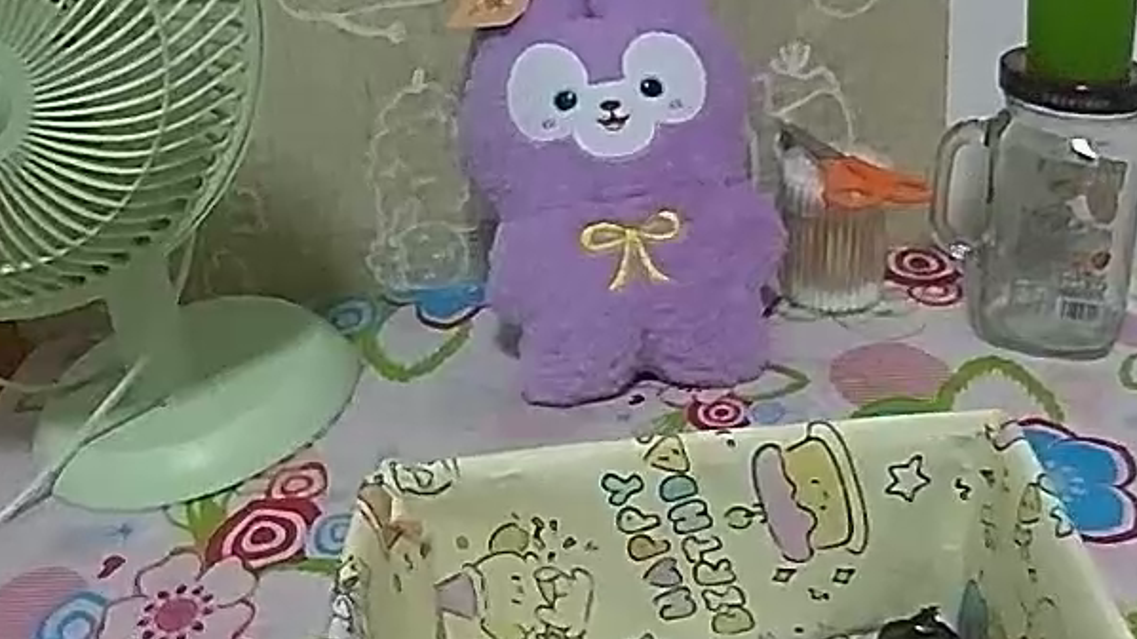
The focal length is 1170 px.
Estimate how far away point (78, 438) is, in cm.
49.7
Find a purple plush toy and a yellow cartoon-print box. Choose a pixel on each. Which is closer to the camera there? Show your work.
Purple plush toy: pixel (603, 111), depth ≈ 51.0 cm
Yellow cartoon-print box: pixel (668, 548), depth ≈ 35.7 cm
Compare the depths: 35.7 < 51.0
Closer to the camera: yellow cartoon-print box
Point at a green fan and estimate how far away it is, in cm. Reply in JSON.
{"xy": [2, 8], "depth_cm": 32.4}
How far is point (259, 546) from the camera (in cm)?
46.9
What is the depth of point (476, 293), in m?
0.64
